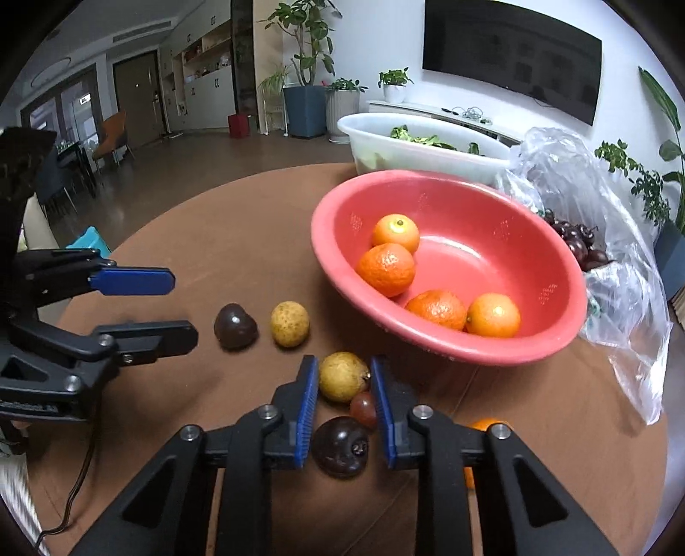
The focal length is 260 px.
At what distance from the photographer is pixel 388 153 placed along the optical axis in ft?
0.740

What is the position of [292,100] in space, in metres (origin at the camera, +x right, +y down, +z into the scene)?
(-0.466, -1.794, 1.874)

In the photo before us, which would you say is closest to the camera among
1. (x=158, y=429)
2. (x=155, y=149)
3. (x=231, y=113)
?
(x=158, y=429)

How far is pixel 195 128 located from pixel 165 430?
15.367 ft

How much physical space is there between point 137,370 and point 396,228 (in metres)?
0.220

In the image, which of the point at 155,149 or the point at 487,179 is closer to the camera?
the point at 487,179

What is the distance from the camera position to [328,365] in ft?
0.424

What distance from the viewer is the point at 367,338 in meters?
0.166

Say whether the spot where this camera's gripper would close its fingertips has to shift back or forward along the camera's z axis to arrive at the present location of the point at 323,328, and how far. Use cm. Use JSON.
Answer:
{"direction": "forward", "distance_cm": 4.2}

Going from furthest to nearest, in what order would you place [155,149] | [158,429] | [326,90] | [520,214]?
1. [155,149]
2. [326,90]
3. [520,214]
4. [158,429]

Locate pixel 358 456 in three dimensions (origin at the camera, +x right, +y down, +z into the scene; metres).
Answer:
(0.007, 0.072, 0.102)

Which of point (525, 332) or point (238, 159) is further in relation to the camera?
point (238, 159)

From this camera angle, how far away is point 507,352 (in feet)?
0.299

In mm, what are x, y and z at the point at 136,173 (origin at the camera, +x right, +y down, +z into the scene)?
(-2600, -1546, 2246)

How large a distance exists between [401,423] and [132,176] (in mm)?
3654

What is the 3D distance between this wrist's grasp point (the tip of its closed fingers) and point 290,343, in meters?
0.041

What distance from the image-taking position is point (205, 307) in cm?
18.2

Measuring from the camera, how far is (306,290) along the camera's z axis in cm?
19.5

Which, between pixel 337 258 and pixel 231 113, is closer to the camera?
pixel 337 258

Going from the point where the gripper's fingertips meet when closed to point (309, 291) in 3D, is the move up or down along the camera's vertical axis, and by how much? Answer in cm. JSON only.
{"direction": "up", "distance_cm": 4.0}

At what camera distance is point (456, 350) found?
9.3 cm

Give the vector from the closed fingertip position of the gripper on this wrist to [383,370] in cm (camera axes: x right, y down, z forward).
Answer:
(1.6, -0.5, -2.3)

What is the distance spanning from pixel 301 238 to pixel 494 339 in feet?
0.626

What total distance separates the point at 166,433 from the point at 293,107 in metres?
2.599

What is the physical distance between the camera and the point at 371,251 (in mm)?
174

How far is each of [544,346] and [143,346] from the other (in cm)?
17.9

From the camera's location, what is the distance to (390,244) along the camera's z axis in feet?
0.568
